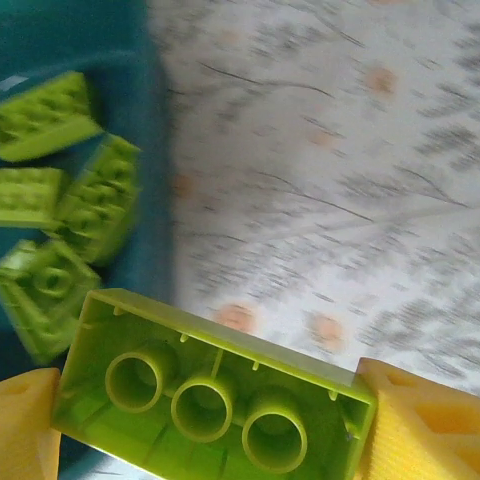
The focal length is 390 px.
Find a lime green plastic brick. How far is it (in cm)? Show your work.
Pixel: (182, 395)
Opposite edges: (68, 356), (358, 461)
Apparent size = sqrt((358 - 68)^2 + (461 - 356)^2) = 308 px
Physical size: about 6.3 cm
Depth = focal length * physical size / apparent size = 390 * 6.3 / 308 = 8.0 cm
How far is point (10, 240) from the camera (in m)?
0.242
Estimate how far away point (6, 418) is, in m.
0.069
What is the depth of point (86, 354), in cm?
9.0
